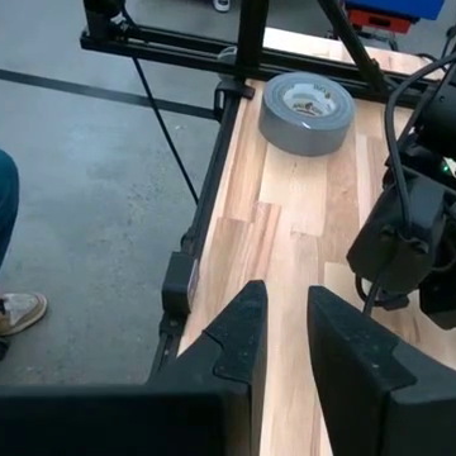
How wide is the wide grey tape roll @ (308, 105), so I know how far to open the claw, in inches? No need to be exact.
Approximately 5 in.

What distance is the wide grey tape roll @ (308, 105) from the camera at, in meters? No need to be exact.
About 0.60 m.

